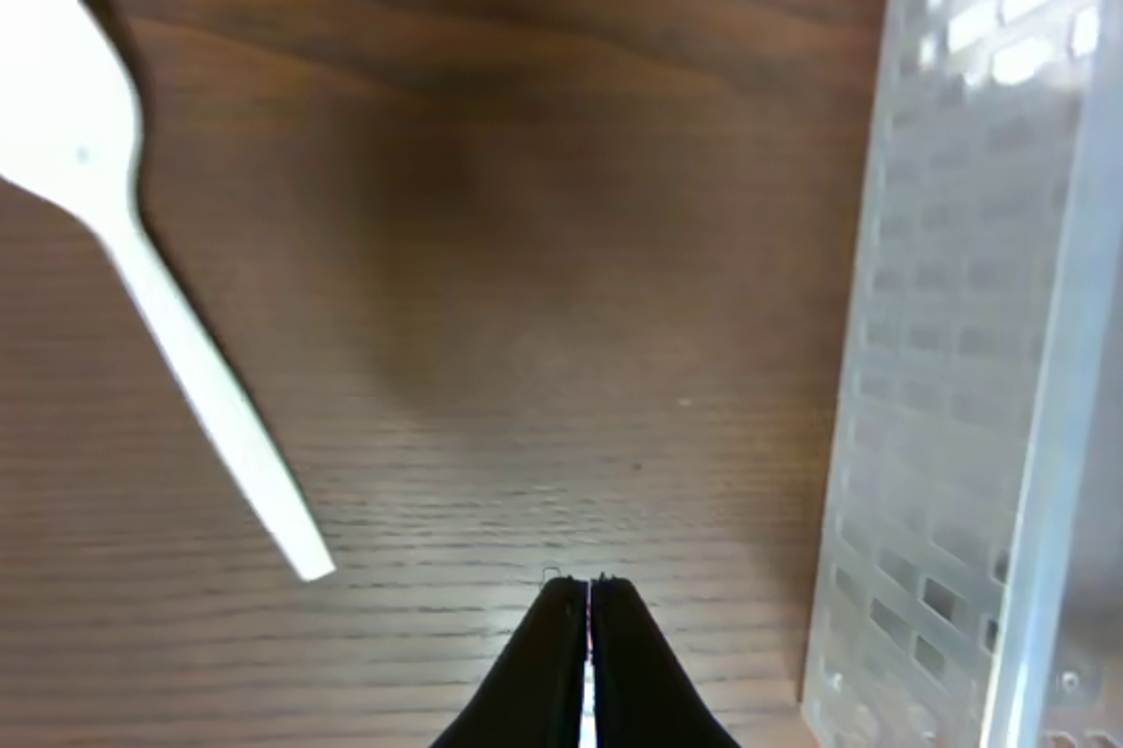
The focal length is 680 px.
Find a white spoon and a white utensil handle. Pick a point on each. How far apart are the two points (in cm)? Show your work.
White spoon: at (15, 59), depth ≈ 15.3 cm
White utensil handle: at (213, 393), depth ≈ 17.1 cm
Difference in the image plane ≈ 8.5 cm
Depth difference = 17.1 - 15.3 = 1.8 cm
Straight-line distance = √(difference in the image plane² + depth difference²) = √(8.5² + 1.8²) = 8.7 cm
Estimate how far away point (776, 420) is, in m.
0.194
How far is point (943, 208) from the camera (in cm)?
15.3
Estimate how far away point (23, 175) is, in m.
0.156
